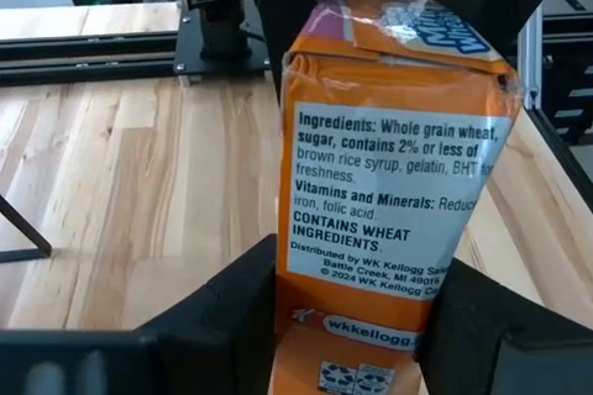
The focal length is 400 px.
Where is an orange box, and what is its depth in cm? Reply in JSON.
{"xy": [400, 99], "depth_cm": 6.2}
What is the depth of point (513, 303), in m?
0.067
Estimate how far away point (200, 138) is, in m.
0.449
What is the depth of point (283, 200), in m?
0.073
